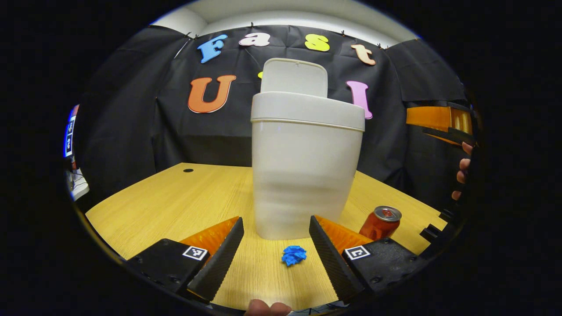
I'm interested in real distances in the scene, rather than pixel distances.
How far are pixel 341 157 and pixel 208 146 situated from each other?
0.721 metres

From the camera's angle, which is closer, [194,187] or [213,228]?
[213,228]

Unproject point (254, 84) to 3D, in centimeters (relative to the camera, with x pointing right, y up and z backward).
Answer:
(-13.9, 49.4, -67.7)

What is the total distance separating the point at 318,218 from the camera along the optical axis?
0.460ft

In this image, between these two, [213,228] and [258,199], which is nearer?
[213,228]

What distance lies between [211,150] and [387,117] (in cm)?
110.7

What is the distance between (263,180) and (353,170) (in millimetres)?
144

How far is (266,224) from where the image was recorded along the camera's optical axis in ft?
0.679

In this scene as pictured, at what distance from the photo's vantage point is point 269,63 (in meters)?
0.287

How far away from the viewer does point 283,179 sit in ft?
0.620

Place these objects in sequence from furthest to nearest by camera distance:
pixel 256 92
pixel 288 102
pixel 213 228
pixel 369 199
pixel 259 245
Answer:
pixel 256 92, pixel 369 199, pixel 259 245, pixel 288 102, pixel 213 228

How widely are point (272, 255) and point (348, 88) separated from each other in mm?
975

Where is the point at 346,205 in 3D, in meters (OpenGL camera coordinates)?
(0.196, -0.145, -0.356)

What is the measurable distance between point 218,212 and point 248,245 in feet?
0.432

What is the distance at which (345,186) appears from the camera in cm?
20.8

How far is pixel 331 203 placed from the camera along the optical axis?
21.3 centimetres

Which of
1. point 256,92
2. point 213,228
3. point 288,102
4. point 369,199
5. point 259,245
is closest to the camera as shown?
point 213,228

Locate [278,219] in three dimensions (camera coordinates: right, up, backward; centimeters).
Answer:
(-0.1, -10.5, -20.6)

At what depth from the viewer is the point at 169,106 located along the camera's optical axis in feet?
2.072

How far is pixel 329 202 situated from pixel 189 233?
0.874ft

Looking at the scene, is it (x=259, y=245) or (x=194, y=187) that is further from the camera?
(x=194, y=187)

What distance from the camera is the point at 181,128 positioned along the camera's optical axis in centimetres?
67.6

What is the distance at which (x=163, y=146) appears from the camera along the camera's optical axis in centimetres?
67.5
